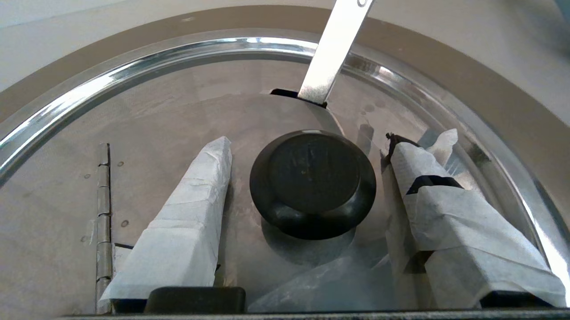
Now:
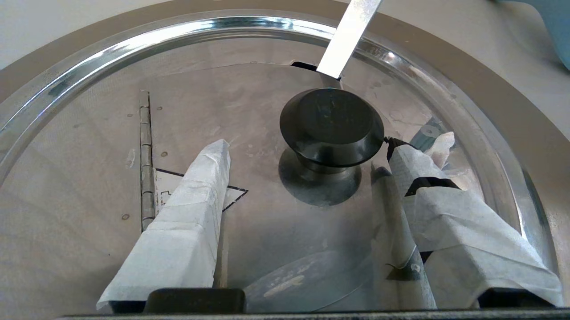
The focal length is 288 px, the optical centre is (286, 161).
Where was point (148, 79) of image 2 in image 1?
[108, 128]
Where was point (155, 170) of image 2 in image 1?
[114, 245]
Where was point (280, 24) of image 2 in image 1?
[255, 44]
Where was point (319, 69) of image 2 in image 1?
[300, 95]
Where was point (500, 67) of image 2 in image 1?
[513, 71]
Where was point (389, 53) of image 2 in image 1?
[381, 68]
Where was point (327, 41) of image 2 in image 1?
[308, 59]
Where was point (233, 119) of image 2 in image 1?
hidden
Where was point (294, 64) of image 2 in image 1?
[272, 92]
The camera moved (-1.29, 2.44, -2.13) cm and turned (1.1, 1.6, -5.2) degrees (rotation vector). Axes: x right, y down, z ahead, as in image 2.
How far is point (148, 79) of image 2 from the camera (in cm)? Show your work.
Same point in image 1: (108, 128)
Lens distortion: small
Without the rotation = (108, 128) rotated by (-1.1, -1.6, 5.2) degrees = (101, 116)
Disparity in x = 101 - 148 = -47 px
Pixels from centre = 101 - 286 = -185 px
Depth = (focal length * move right - pixels from centre * move ahead) / disparity = (288 * (-1.29) - (-185) * (-2.13)) / (-47) = (-371.52 - 394.05) / (-47) = -765.57 / (-47) = 16.3 cm
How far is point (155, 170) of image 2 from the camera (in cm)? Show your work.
Same point in image 1: (114, 245)
Lens distortion: small
Without the rotation = (114, 245) rotated by (-1.1, -1.6, 5.2) degrees = (95, 236)
Disparity in y = 236 - 170 = 66 px
Pixels from centre = 236 - 161 = 75 px
Depth = (focal length * move down - pixels from centre * move ahead) / disparity = (288 * 2.44 - 75 * (-2.13)) / 66 = (702.72 - (-159.75)) / 66 = 862.47 / 66 = 13.1 cm
